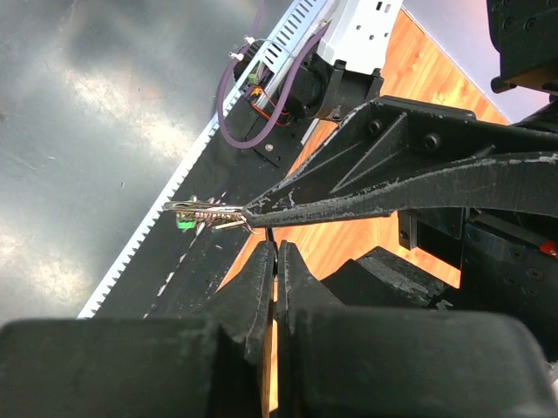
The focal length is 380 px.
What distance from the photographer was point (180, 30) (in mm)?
479

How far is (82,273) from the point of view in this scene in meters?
0.440

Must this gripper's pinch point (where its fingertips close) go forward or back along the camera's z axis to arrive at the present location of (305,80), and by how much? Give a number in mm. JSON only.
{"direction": "forward", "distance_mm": 278}

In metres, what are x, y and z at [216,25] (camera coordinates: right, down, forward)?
(-0.084, -0.246, 0.497)

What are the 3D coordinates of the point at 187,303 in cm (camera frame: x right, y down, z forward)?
(-11.9, 12.4, 48.9)

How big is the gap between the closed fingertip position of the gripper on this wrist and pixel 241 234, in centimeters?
37.0

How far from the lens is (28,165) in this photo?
0.415 metres

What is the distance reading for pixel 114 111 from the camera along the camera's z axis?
1.474ft

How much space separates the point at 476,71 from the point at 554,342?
0.692 meters

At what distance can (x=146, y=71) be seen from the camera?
1.519ft

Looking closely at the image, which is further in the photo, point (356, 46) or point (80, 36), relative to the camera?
point (80, 36)

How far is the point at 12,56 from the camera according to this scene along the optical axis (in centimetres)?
40.7

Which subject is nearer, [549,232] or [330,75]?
[549,232]

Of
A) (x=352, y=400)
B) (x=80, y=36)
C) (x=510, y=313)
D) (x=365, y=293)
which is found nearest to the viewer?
(x=352, y=400)

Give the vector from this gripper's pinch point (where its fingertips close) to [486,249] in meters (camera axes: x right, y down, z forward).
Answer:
(0.096, 0.000, 0.011)

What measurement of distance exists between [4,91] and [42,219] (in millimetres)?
147

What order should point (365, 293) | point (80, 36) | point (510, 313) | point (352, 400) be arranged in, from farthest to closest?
point (80, 36), point (365, 293), point (510, 313), point (352, 400)

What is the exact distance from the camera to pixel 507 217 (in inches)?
6.05

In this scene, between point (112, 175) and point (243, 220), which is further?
point (112, 175)

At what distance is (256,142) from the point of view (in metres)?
0.502

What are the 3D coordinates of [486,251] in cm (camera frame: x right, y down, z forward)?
(8.9, 1.8, 16.0)

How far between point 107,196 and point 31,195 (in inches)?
3.13

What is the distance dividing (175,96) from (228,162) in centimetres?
10.8

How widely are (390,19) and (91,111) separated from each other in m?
0.351

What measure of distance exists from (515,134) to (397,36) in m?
0.572

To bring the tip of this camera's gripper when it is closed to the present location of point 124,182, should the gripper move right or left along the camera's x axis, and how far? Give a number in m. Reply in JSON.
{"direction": "left", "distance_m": 0.182}

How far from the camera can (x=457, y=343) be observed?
0.033 meters
